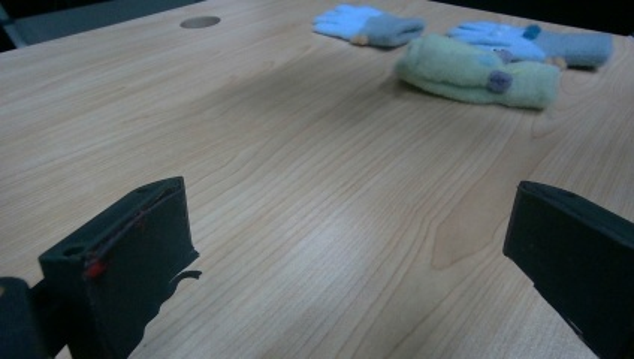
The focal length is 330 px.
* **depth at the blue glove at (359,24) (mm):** 346
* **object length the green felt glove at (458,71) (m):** 0.109
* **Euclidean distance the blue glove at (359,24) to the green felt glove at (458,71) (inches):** 6.0
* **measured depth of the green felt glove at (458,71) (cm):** 23.4
